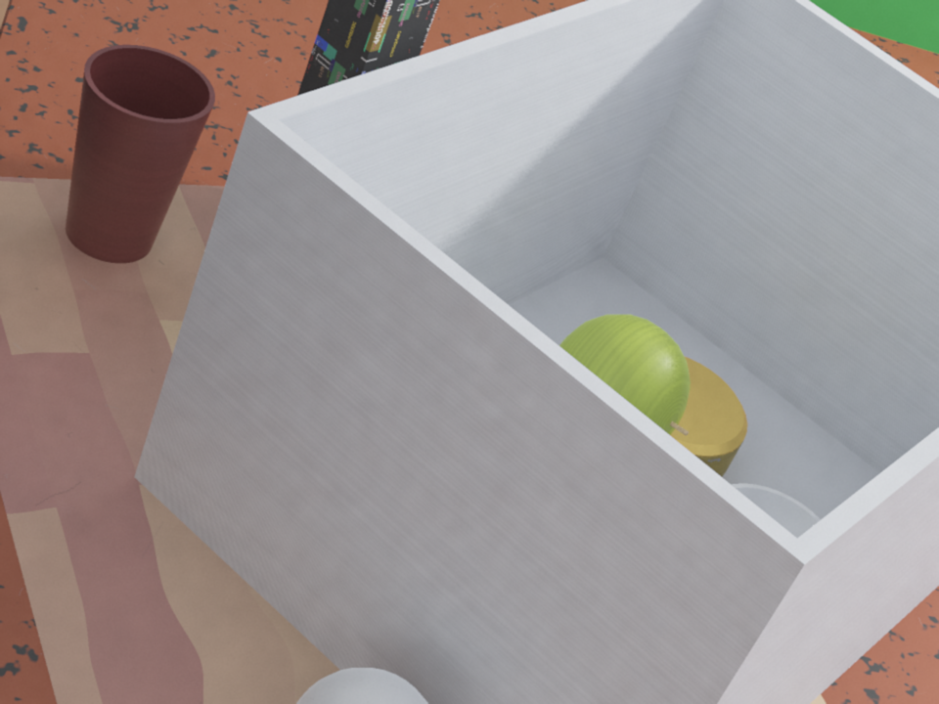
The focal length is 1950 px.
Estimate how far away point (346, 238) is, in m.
0.809
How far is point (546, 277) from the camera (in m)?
1.177
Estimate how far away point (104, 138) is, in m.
1.014
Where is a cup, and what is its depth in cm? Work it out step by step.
Location: (132, 148)
Endpoints: (128, 262), (153, 48)
Apparent span = √((153 − 128)² + (262 − 48)²) = 215 px
True span ≈ 11.8 cm
Depth = focal length × true span / apparent span = 1950 × 11.8 / 215 = 107.0 cm
